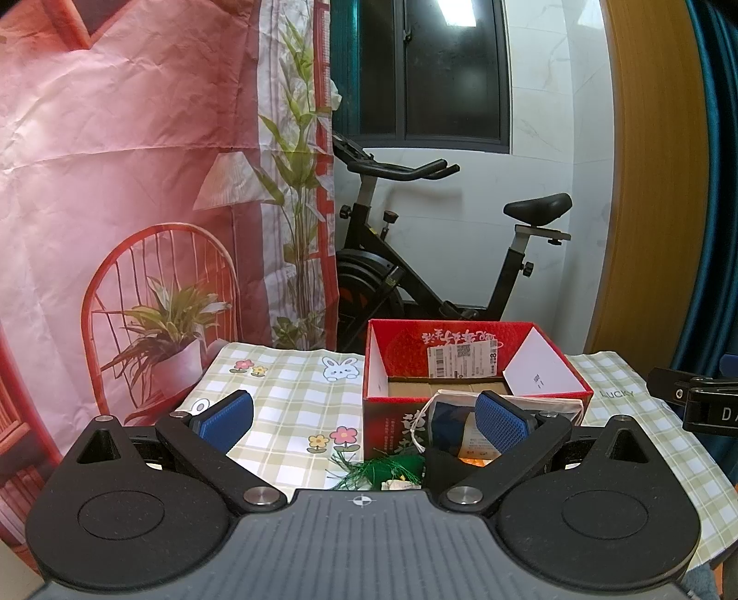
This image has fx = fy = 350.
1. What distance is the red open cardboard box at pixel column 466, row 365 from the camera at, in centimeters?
Measured from the camera, the red open cardboard box at pixel column 466, row 365 is 60.2 cm away.
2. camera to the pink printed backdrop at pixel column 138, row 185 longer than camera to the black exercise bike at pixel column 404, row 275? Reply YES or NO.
NO
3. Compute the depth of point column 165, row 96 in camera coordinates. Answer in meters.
Seen from the camera, point column 165, row 96 lies at a depth of 0.454 m.
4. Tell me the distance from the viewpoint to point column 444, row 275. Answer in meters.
Measured from the camera, point column 444, row 275 is 1.479 m away.
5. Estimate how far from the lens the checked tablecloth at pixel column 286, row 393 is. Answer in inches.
Looking through the camera, the checked tablecloth at pixel column 286, row 393 is about 23.5 in away.
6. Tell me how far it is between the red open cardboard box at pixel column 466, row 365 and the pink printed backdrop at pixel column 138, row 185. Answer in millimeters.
From the red open cardboard box at pixel column 466, row 365 to the pink printed backdrop at pixel column 138, row 185 it is 658 mm.
